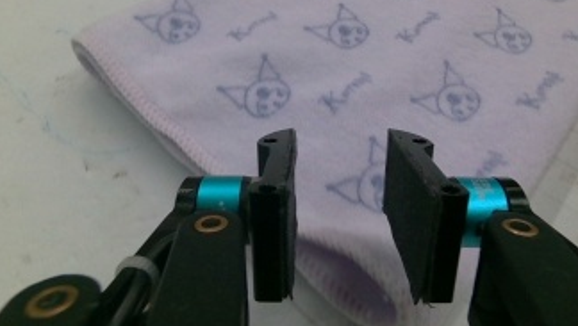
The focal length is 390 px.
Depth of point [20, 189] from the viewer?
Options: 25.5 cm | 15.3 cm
15.3 cm
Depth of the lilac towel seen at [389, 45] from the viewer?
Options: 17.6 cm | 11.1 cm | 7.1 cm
17.6 cm
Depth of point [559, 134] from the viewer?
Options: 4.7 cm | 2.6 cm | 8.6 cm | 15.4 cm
15.4 cm
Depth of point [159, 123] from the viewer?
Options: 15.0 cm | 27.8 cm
15.0 cm
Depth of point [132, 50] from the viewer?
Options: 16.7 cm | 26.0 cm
16.7 cm
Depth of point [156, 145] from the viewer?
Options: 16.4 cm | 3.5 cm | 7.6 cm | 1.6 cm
16.4 cm
